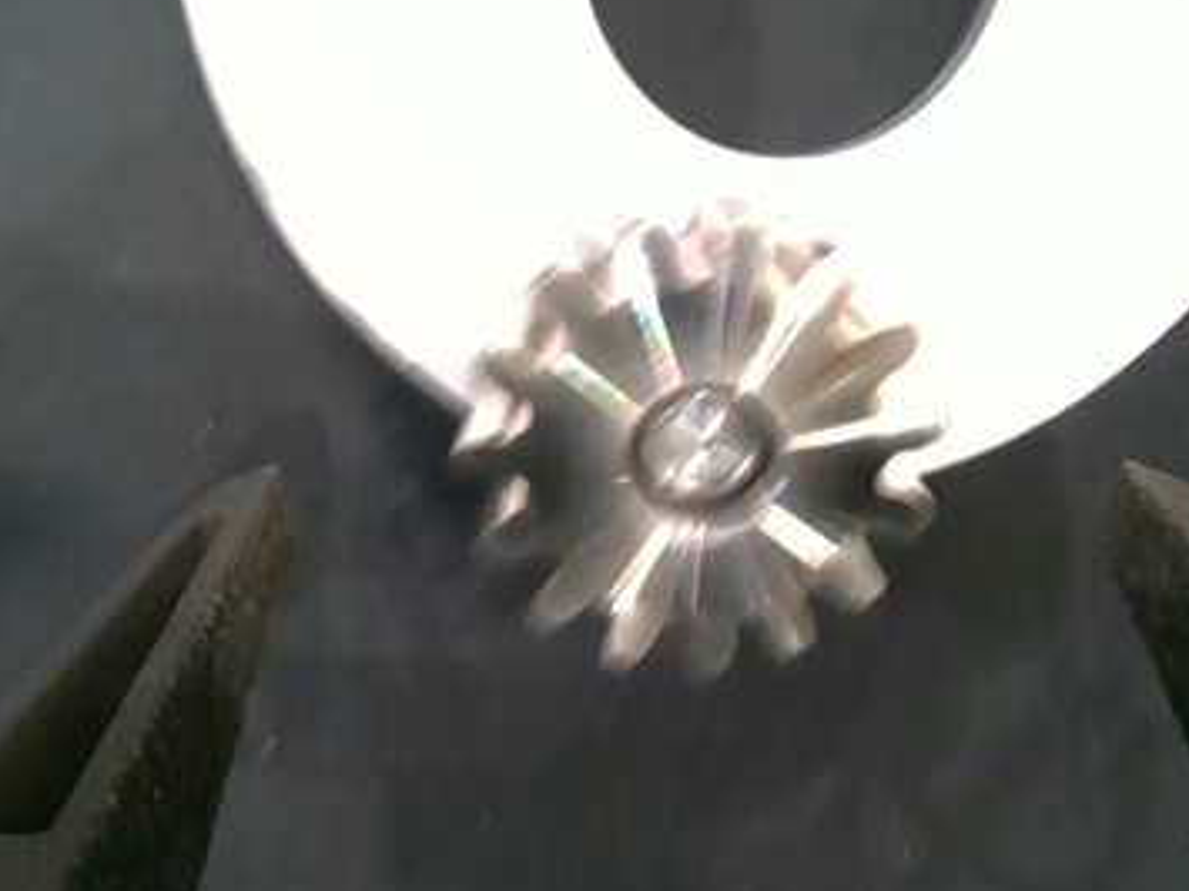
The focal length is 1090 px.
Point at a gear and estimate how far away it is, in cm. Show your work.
Position in the image: (684, 443)
Edge pixels: (638, 223), (749, 626)
Size in the image = sqrt((749 - 638)^2 + (626 - 223)^2) = 418 px
Real size ≈ 4.4 cm
Depth = focal length * real size / size in the image = 1090 * 4.4 / 418 = 11.5 cm
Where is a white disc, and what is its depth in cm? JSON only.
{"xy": [1039, 216], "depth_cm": 13.8}
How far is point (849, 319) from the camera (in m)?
0.113
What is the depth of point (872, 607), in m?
0.164
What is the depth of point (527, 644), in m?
0.166
